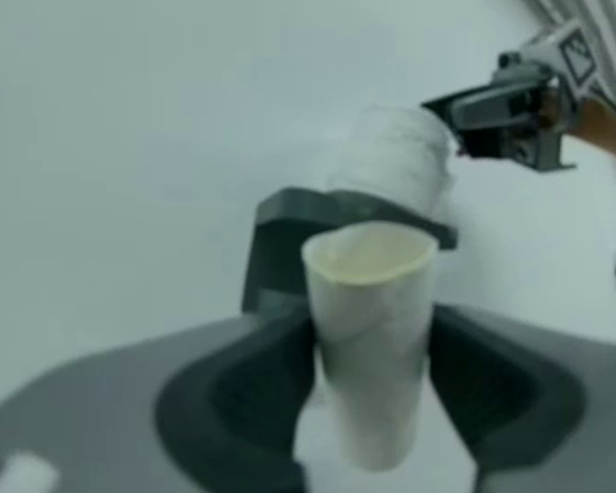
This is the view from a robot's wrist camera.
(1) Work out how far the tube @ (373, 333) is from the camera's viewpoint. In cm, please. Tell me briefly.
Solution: Looks like 8 centimeters.
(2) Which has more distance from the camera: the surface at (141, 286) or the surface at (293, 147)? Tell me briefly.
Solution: Looks like the surface at (293, 147).
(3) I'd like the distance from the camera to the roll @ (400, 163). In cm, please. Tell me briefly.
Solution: Somewhere near 20 centimeters.
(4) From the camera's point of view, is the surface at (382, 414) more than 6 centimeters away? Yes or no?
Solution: yes
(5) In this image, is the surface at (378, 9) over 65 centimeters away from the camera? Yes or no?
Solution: no
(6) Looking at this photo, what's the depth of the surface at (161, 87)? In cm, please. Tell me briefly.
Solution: It's roughly 22 centimeters from the lens.
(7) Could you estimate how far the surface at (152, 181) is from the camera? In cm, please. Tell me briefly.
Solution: That's 22 centimeters.
